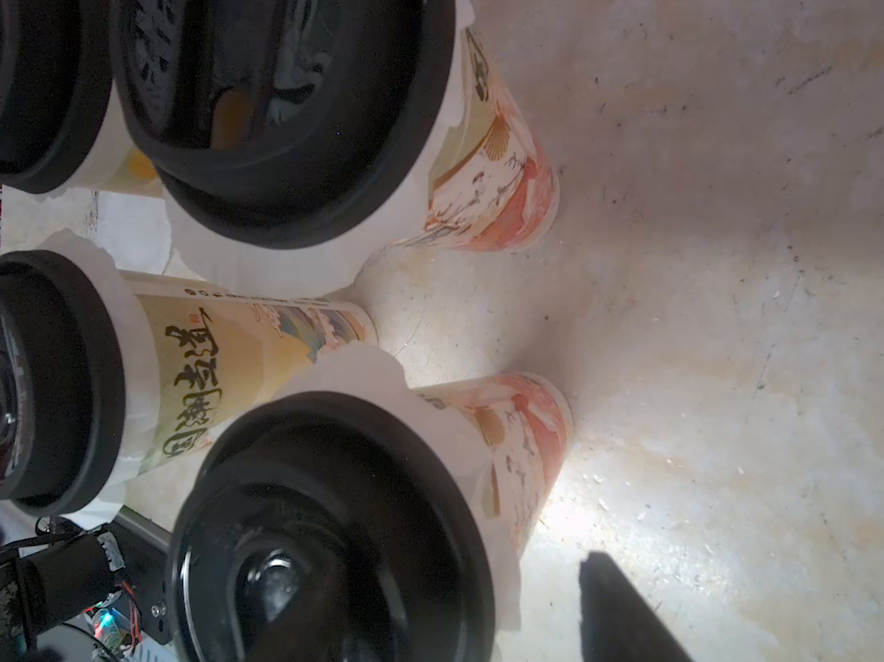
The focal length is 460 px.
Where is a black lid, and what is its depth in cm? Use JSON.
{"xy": [283, 40], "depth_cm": 9.7}
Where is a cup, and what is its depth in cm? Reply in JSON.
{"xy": [91, 369], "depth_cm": 15.2}
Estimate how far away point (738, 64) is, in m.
0.222
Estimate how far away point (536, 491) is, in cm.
16.9
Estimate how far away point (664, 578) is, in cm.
24.6
